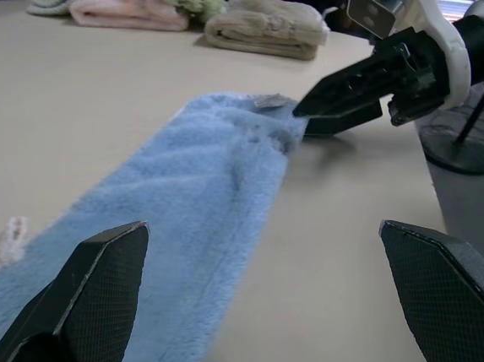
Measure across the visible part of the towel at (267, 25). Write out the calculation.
Real size ≈ 15.7 cm
Edge pixels: (211, 18), (326, 34)
Size in pixels = √((326 − 211)² + (34 − 18)²) = 116 px
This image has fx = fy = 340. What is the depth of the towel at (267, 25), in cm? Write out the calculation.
Depth = focal length × real size ÷ size in pixels = 340 × 15.7 ÷ 116 = 46.0 cm
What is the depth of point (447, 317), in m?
0.070
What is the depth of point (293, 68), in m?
0.432
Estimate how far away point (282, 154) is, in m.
0.249
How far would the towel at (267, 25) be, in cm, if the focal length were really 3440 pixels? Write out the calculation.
Depth = focal length × real size ÷ size in pixels = 3440 × 15.7 ÷ 116 = 465.6 cm
